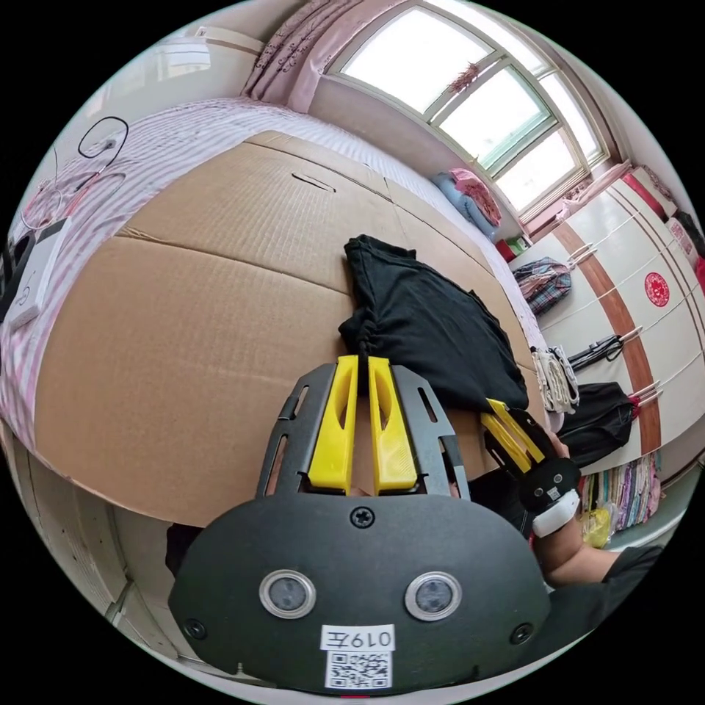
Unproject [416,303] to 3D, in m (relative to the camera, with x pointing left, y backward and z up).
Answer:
(-0.151, -0.479, 0.134)

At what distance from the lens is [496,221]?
2.109 metres

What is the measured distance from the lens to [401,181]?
1254mm

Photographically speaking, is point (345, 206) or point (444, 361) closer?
point (444, 361)

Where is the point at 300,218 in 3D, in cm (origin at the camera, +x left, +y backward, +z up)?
(12.9, -41.6, 33.5)

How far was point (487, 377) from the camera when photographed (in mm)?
502

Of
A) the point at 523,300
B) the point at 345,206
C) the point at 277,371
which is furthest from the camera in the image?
the point at 523,300

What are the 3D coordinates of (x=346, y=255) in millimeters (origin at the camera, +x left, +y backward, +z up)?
(19, -444, 238)

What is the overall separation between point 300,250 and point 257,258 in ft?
0.317

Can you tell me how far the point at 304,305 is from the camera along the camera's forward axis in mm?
336

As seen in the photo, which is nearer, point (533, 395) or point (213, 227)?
point (213, 227)

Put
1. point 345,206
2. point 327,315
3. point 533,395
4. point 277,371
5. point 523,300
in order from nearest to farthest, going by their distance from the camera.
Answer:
point 277,371 → point 327,315 → point 345,206 → point 533,395 → point 523,300

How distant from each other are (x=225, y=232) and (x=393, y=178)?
59.62 inches

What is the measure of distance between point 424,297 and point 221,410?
510mm

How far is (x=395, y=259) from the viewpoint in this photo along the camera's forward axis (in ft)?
1.713

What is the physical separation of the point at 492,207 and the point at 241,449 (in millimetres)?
3525

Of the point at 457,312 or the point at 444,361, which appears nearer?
the point at 444,361

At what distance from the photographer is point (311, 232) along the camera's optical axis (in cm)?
41.4

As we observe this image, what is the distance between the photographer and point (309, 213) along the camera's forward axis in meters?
0.441

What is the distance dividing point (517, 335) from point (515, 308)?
0.589 meters

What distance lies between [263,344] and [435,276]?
1.817 ft

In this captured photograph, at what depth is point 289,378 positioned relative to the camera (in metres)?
0.280

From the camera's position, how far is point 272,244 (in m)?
0.347
